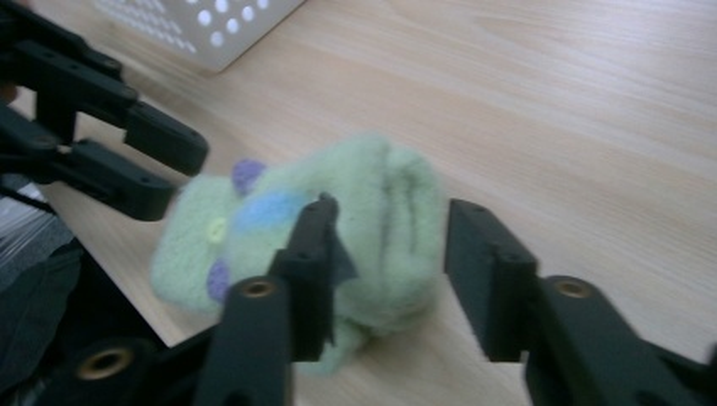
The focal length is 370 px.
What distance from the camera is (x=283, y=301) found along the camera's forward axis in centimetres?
6.4

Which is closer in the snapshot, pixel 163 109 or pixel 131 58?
pixel 163 109

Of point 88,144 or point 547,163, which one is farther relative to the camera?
point 547,163

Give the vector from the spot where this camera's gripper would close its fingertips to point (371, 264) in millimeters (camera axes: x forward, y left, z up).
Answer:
(-18, 5, -9)

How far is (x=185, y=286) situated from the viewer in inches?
5.11

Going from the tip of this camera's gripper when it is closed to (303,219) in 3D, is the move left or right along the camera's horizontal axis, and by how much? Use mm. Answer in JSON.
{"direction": "left", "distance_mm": 22}

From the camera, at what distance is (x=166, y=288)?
0.132 m

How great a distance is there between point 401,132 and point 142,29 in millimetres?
243

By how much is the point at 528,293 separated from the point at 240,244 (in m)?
0.075

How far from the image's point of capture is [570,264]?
0.463 feet

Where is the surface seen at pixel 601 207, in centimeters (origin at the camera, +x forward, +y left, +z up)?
(15.1, -10.1, -0.2)

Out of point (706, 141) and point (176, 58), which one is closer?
point (706, 141)

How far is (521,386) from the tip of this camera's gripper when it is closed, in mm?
73

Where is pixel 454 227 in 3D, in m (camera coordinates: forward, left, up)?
(0.096, -0.025, -0.006)

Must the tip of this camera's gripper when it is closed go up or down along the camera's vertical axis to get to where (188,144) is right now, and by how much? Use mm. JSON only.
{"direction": "up", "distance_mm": 35}

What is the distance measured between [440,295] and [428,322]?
12 mm

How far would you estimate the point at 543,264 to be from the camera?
14.4 cm

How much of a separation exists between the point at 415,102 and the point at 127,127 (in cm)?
15.0

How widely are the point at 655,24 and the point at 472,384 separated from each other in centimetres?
21.1

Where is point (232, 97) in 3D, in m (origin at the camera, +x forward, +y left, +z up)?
(0.251, 0.086, 0.072)

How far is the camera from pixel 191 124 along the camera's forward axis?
246 mm

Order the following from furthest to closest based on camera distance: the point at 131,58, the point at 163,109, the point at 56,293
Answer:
the point at 131,58
the point at 56,293
the point at 163,109

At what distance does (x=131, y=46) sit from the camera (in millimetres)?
322

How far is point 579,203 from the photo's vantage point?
6.07 inches

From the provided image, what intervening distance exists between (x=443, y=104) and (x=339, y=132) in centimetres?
6.0

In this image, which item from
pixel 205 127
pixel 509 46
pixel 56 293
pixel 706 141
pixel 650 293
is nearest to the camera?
pixel 650 293

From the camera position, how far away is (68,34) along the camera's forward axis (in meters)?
0.178
